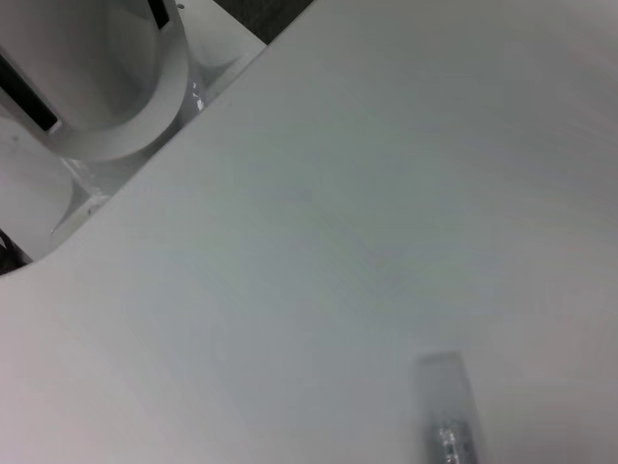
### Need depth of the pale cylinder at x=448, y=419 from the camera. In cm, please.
19.5 cm

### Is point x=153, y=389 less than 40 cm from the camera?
Yes

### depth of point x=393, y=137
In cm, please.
22.0 cm

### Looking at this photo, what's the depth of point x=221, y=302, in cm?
20.5 cm

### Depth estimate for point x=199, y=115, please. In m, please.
0.222 m

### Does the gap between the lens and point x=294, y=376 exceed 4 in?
Yes

